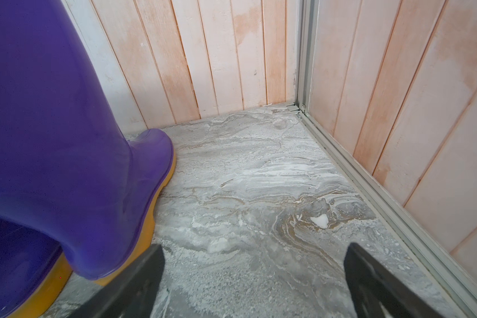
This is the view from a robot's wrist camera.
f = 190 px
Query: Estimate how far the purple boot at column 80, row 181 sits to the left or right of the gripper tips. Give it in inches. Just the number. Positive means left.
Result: 6
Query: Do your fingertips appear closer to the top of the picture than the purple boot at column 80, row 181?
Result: no
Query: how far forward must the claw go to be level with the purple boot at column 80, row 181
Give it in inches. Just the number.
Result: 3
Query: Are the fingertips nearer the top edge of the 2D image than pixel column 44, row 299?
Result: yes
